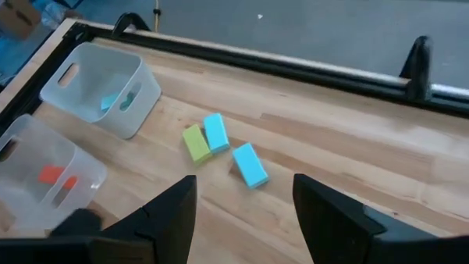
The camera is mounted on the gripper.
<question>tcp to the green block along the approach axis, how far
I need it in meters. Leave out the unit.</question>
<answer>0.277</answer>
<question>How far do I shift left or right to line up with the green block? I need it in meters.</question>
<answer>left by 0.055</answer>
